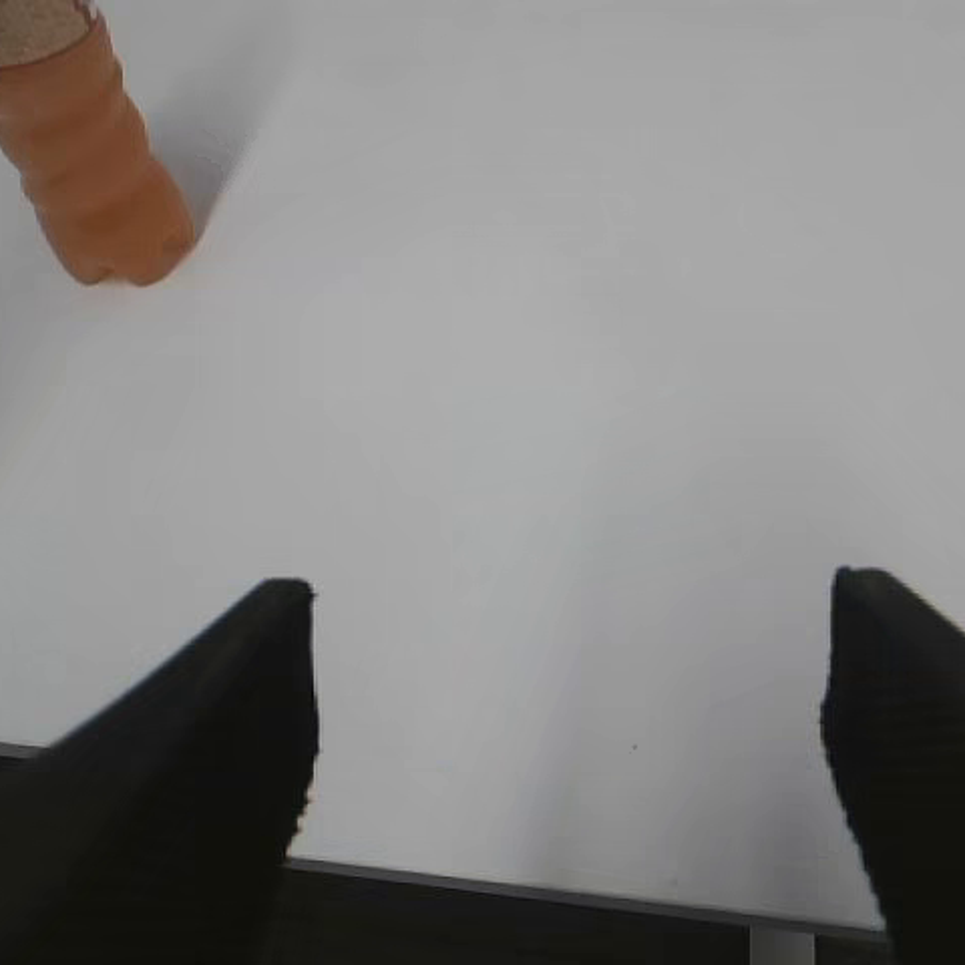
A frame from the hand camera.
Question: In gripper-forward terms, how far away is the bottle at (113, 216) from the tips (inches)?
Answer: Roughly 13.4 inches.

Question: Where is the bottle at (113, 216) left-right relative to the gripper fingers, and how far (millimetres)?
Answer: Left 194 millimetres.

